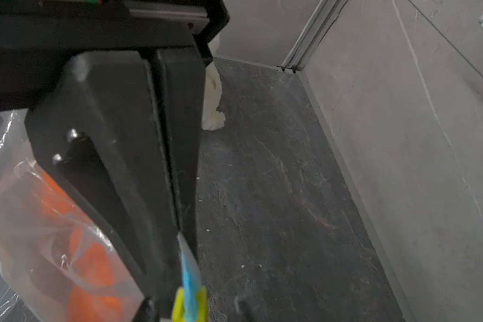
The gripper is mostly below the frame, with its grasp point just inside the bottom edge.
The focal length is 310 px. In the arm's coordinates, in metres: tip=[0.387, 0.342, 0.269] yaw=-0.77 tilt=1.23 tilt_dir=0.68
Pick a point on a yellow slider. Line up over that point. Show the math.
Yellow slider: pixel (191, 319)
Going straight down, the gripper lands at: (201, 310)
Offset right in the picture ≈ -0.006 m
Offset up in the picture ≈ -0.004 m
Picture right, in the arm's axes = (cos(yaw), sin(yaw)) = (cos(-0.77), sin(-0.77)) = (0.718, -0.696)
Picture up, in the arm's axes = (-sin(yaw), cos(yaw)) = (0.696, 0.718)
Move = offset right · picture right + offset up · picture up = -0.006 · (0.718, -0.696) + (-0.004) · (0.696, 0.718) = (-0.007, 0.001) m
Goal = tip + move = (0.387, 0.342) + (-0.007, 0.001) = (0.380, 0.343) m
Distance to move = √((-0.007)² + 0.001²) = 0.007 m
Lined up already (within 0.02 m)? 0.007 < 0.02, so yes
